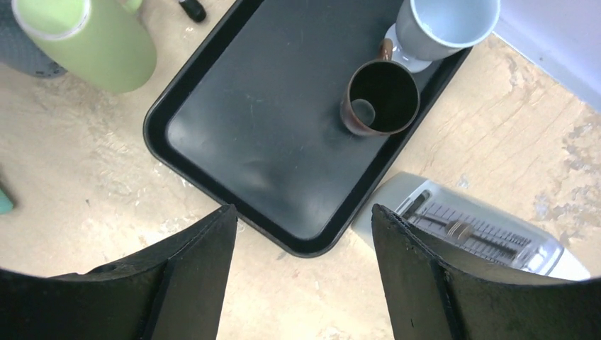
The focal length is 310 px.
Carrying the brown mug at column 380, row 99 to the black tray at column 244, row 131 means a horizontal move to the left in the frame.
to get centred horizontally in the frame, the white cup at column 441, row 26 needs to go left.
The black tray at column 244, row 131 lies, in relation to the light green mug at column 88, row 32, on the right side of it in the image.
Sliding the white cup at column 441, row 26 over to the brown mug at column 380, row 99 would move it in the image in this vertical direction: down.
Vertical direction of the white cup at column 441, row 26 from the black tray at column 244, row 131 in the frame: up
